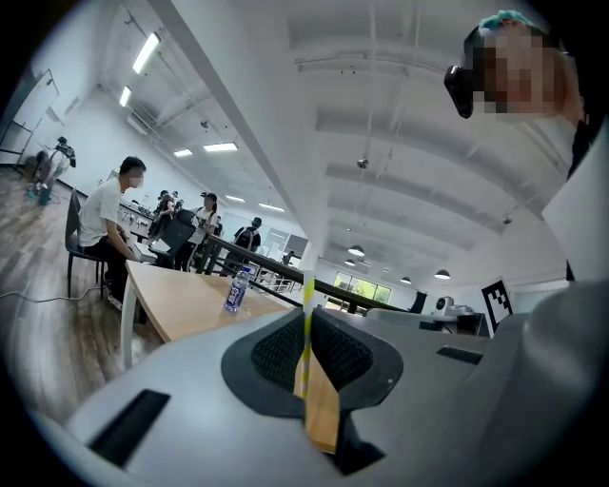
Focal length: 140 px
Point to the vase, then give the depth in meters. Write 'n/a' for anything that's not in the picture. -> n/a
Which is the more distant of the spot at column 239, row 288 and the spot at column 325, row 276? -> spot at column 325, row 276
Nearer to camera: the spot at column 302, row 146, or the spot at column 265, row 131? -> spot at column 265, row 131
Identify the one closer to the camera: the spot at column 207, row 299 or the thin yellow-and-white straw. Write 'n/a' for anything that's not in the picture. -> thin yellow-and-white straw
